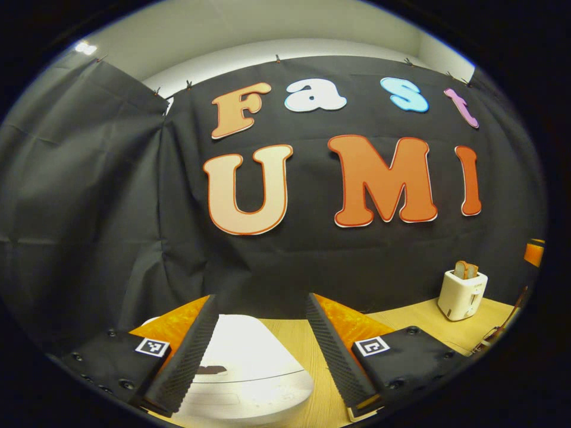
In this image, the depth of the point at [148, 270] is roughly 0.57 m.
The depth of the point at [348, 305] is 0.60 m.
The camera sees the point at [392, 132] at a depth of 0.53 m.
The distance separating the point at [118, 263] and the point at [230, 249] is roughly 0.45 m.
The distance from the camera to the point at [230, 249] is 0.65 m.
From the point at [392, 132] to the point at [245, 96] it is 0.65 m.
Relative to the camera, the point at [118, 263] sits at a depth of 0.48 m.
